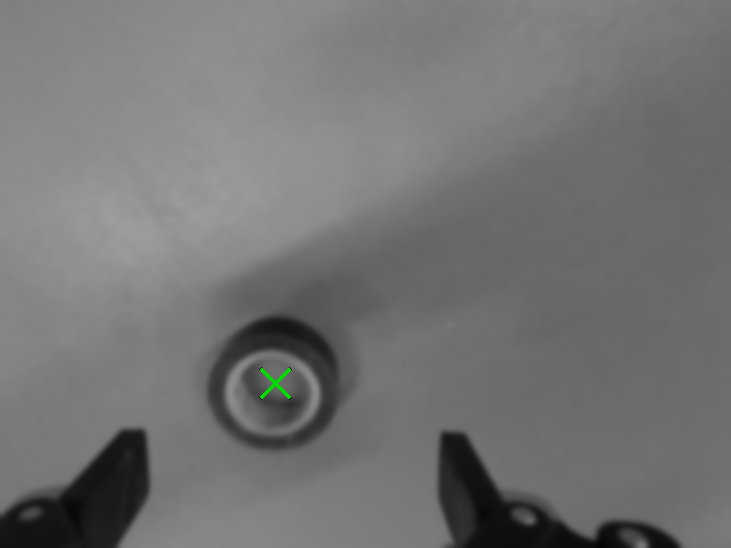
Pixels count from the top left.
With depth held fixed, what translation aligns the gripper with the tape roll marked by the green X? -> left 1.1 cm, up 1.2 cm
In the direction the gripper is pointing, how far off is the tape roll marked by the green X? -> 4.9 cm
